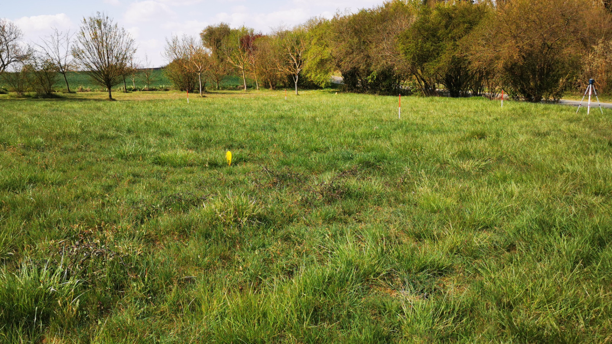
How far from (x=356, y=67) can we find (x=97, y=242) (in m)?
30.0

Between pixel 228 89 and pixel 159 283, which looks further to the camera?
pixel 228 89

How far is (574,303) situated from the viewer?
209 cm

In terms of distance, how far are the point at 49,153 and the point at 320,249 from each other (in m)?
5.95

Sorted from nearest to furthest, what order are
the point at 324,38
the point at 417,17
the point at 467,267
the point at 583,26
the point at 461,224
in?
the point at 467,267
the point at 461,224
the point at 583,26
the point at 417,17
the point at 324,38

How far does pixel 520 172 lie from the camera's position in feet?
15.7

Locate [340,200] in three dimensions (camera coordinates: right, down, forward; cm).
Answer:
(42, 35, 399)

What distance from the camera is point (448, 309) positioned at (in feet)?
6.80

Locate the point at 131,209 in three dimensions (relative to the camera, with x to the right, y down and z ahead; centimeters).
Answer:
(-192, 41, 365)

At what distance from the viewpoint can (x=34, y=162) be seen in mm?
5457

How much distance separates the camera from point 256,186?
4496mm

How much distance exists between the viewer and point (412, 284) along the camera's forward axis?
238 centimetres

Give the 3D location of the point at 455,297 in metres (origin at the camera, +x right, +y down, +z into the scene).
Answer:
(0.99, 0.83, 2.19)

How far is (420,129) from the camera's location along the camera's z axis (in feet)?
28.8

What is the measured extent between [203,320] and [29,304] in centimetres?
108

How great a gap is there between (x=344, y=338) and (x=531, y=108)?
13.5m

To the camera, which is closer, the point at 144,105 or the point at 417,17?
the point at 144,105

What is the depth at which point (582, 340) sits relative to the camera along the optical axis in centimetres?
181

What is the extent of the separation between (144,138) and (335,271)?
22.3 ft

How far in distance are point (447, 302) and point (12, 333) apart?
2.61 metres

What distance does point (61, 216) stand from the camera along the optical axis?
3.42m

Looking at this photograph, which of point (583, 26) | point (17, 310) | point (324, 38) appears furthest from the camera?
point (324, 38)

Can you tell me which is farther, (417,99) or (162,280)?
(417,99)
